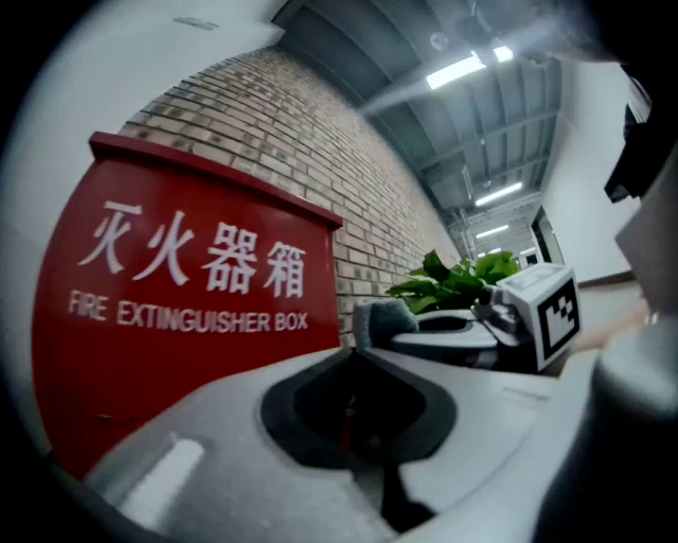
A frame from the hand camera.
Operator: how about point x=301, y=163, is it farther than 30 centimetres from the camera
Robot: yes
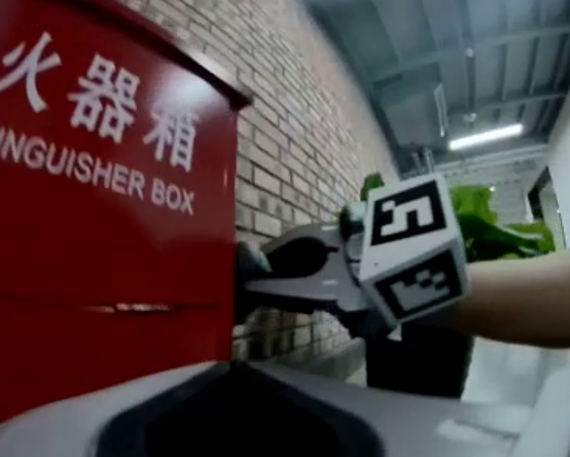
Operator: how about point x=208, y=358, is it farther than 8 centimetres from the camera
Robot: yes
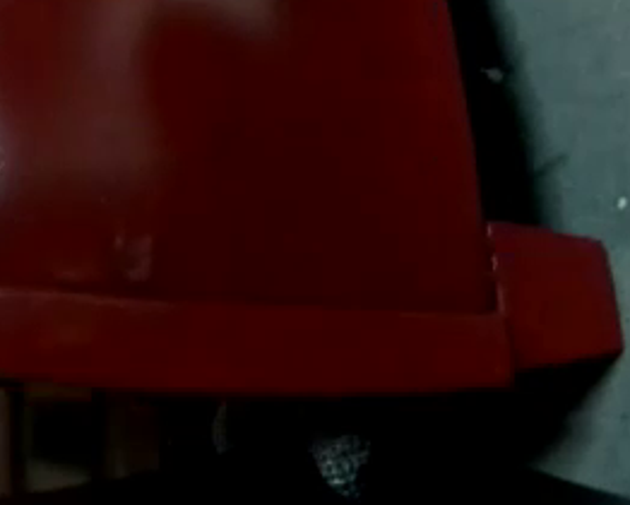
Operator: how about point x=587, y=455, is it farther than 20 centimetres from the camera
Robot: no
